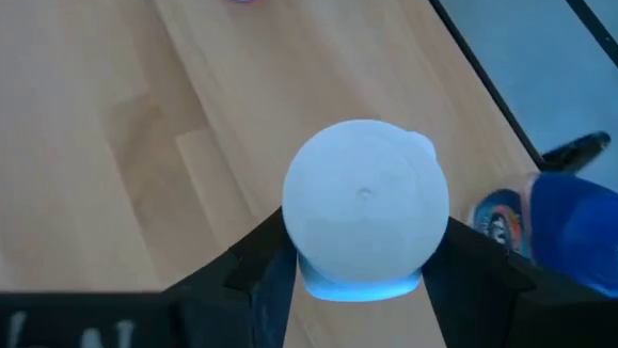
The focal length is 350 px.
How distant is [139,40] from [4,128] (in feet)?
0.397

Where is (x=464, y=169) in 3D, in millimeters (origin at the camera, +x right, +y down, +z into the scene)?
(108, -3, 236)

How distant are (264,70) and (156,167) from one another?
11.0 centimetres

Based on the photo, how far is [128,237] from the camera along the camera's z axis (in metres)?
0.251

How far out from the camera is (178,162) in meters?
0.266

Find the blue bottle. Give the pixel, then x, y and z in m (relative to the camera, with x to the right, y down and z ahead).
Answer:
[572,233], at (0.112, 0.025, 0.142)

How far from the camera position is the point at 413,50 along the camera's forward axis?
0.835 feet

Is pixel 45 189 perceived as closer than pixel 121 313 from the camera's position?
No

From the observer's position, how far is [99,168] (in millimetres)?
263

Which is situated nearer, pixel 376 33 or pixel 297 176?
pixel 297 176

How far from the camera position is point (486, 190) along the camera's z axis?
0.234m

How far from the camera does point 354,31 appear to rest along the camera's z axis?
25.5cm

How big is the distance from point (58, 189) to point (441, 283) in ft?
0.914

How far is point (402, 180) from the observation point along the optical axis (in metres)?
0.079

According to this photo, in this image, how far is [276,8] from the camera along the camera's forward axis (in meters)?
0.254

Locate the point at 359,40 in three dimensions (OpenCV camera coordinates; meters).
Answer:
(0.037, -0.099, 0.254)

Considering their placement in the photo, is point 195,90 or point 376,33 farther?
point 376,33

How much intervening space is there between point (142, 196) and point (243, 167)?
93 millimetres
